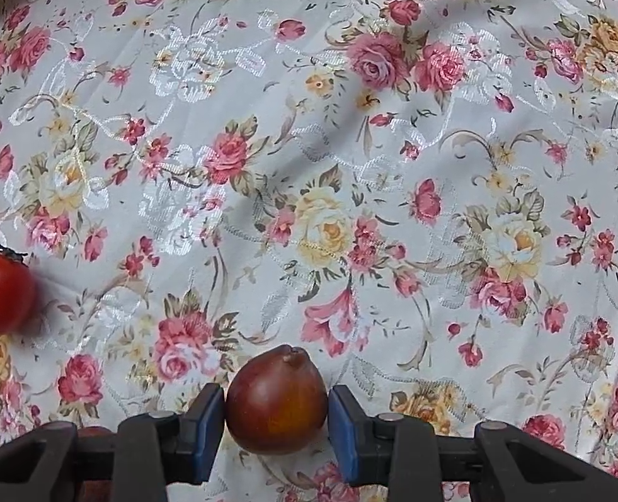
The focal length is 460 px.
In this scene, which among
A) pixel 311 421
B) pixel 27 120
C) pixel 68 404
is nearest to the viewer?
pixel 311 421

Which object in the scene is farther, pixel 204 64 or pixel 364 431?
pixel 204 64

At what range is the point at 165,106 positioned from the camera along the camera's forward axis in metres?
0.196

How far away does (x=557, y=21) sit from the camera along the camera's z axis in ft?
0.669

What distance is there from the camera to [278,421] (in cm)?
12.6

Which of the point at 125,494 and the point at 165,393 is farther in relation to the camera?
the point at 165,393

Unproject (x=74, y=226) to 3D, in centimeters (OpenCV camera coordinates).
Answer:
(-10.3, -1.2, 18.8)

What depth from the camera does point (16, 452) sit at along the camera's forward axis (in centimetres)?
6.8

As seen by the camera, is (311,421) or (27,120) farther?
(27,120)

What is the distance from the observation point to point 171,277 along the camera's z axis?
183mm

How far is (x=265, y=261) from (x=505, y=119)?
12.5 centimetres

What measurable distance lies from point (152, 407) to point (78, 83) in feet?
0.509

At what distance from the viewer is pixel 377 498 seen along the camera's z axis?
6.75 inches

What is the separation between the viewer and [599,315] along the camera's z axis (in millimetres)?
184

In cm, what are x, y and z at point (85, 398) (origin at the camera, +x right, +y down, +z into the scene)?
(-9.4, 6.2, 17.7)

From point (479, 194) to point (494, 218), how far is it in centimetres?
1.2

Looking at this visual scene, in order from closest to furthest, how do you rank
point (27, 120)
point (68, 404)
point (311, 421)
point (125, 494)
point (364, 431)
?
point (125, 494), point (364, 431), point (311, 421), point (68, 404), point (27, 120)

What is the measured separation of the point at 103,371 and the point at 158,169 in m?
0.089

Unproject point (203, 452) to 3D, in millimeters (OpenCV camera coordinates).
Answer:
(-23, 44, 94)

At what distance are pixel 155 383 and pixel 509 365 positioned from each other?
5.79 inches

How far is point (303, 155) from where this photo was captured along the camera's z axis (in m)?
0.189

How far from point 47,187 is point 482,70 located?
0.208 meters

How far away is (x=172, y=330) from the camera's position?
0.595 ft
